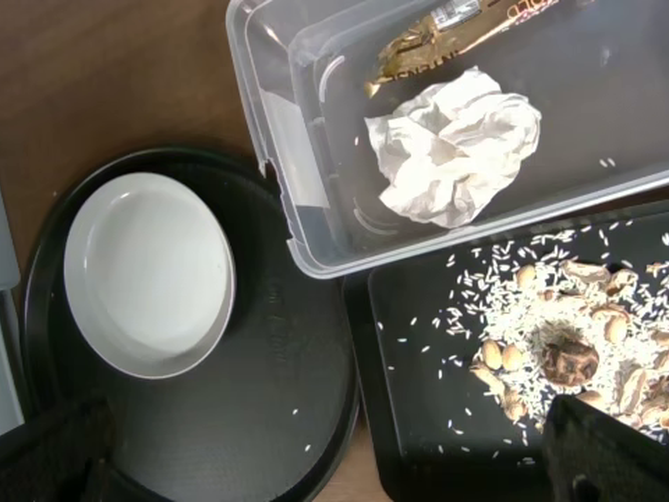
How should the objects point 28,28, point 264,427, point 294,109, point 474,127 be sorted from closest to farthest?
point 474,127 < point 294,109 < point 264,427 < point 28,28

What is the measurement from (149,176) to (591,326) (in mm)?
374

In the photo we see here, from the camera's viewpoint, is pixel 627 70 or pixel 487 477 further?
pixel 487 477

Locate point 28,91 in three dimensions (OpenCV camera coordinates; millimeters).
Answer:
(-324, -169, 468)

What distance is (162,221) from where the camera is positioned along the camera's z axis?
41.8 cm

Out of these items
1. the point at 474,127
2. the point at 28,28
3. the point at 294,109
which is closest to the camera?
the point at 474,127

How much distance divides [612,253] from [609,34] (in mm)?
147

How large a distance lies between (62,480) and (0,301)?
0.483 m

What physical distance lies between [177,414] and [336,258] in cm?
25.4

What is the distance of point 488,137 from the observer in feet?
0.955

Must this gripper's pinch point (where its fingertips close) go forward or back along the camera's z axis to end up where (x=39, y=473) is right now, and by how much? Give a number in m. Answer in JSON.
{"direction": "back", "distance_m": 0.024}

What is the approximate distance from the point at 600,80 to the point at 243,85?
0.239 metres

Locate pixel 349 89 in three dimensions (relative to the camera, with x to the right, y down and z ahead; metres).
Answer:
(0.012, -0.128, 0.359)

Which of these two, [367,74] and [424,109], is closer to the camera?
[424,109]

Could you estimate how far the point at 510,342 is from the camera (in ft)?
1.094

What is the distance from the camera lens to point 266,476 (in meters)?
0.401

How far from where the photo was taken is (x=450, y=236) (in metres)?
0.264

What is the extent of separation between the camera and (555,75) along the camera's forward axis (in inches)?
12.40

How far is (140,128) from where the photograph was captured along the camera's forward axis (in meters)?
0.427

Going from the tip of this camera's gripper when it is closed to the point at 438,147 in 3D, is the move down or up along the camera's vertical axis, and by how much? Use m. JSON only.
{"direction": "up", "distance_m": 0.104}

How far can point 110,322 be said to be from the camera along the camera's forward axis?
1.447ft

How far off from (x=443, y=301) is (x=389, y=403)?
9.4cm

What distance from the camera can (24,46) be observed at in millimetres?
467

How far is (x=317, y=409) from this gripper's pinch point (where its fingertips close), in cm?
30.5

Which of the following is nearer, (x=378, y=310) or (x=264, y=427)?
(x=378, y=310)

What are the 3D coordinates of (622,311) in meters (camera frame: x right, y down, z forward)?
(0.196, 0.041, 0.310)

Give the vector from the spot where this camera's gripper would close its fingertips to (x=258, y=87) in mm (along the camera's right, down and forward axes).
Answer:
(-46, -138, 188)
